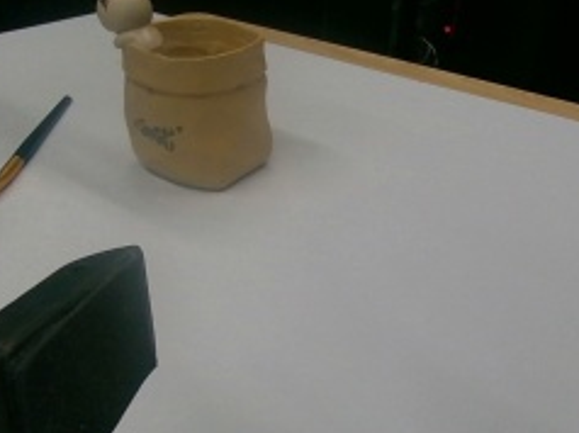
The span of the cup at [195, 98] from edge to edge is 7.7 cm.
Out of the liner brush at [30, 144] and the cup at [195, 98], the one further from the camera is the liner brush.
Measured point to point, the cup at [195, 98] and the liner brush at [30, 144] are 14.3 cm apart.
